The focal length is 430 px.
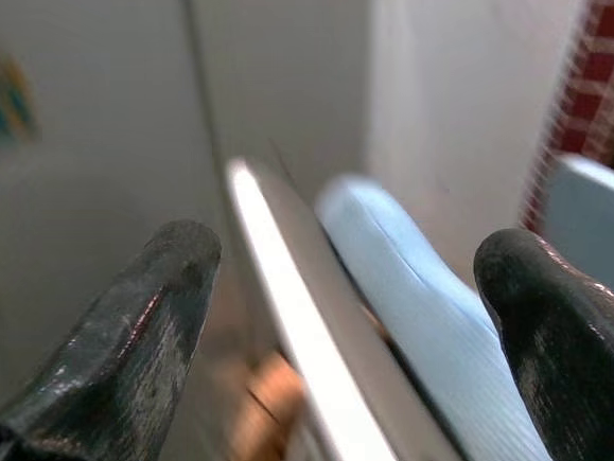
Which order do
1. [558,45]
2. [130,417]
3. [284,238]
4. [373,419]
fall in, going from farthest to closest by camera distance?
1. [558,45]
2. [284,238]
3. [373,419]
4. [130,417]

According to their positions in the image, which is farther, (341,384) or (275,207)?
(275,207)

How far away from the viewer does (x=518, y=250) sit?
0.283 ft

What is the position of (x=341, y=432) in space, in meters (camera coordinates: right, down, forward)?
(0.013, 0.074, 0.155)

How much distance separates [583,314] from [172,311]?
0.218 ft

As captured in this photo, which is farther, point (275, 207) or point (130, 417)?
point (275, 207)

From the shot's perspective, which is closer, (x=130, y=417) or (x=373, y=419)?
(x=130, y=417)

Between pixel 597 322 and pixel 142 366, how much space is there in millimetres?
69

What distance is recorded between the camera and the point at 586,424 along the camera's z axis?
0.209ft

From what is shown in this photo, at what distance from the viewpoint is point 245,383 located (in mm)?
822

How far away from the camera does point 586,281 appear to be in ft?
0.24

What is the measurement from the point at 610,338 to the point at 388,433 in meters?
0.11

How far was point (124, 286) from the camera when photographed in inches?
2.70

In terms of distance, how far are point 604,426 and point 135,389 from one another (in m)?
0.07

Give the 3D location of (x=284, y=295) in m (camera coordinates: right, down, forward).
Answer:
(-0.011, 0.032, 0.208)

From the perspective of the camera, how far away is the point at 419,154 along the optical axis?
838 mm

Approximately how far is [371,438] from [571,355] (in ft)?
0.34

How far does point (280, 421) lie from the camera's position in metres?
0.81

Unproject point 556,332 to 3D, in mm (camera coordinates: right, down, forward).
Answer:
(42, 17, 71)

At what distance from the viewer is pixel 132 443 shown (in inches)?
2.47

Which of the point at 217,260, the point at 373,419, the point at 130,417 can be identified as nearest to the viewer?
the point at 130,417

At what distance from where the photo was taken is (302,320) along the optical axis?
195 millimetres
